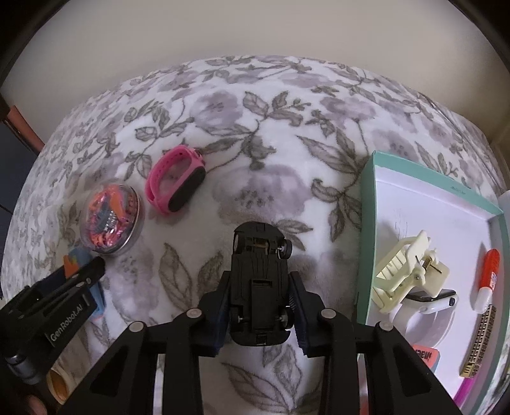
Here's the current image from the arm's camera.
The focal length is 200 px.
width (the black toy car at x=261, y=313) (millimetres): 32
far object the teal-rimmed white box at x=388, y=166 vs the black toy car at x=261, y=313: teal-rimmed white box
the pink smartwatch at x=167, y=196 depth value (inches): 5.5
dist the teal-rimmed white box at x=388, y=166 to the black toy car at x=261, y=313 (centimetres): 14.5
